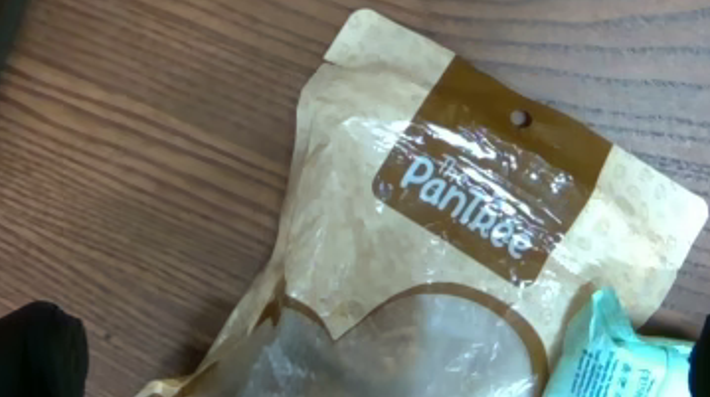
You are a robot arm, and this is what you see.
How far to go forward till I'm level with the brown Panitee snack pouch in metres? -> roughly 0.123 meters
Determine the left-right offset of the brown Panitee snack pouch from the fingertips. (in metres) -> right by 0.033 meters
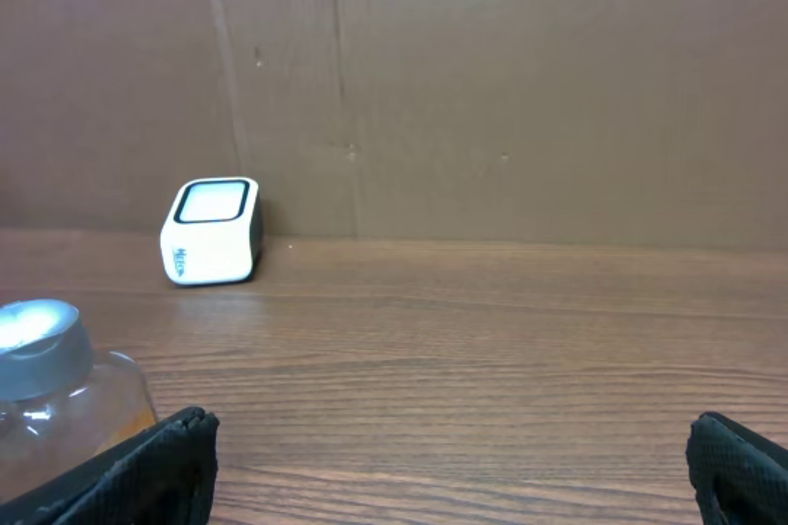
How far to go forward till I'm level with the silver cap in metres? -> roughly 0.064 meters
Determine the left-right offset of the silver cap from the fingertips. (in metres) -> left by 0.147 meters
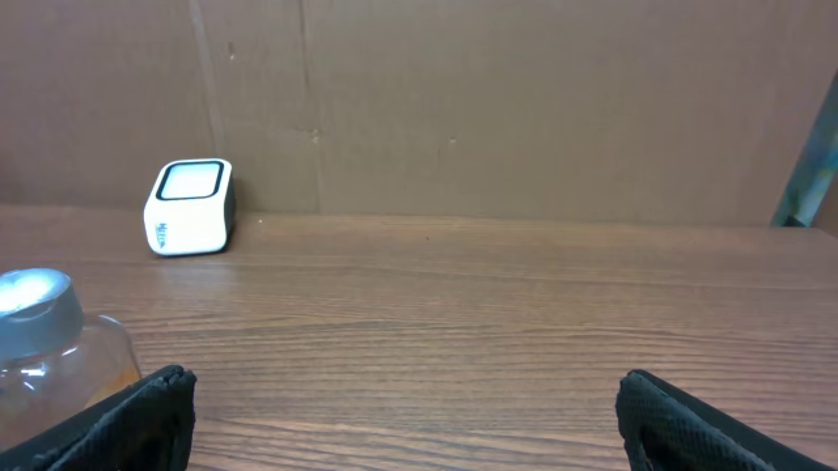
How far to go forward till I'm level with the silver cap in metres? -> roughly 0.064 meters
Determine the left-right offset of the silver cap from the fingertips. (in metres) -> left by 0.146 meters
